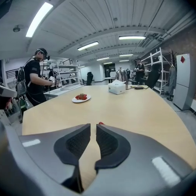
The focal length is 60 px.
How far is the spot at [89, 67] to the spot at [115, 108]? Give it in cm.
About 569.1 centimetres apart.
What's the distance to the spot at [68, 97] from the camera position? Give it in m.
Roughly 0.545 metres from the viewpoint.
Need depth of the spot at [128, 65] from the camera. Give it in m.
Maybe 4.525 metres.
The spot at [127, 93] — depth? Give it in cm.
I'd estimate 44.6 centimetres.
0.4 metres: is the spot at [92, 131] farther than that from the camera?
nope
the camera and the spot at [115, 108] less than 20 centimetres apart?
nope
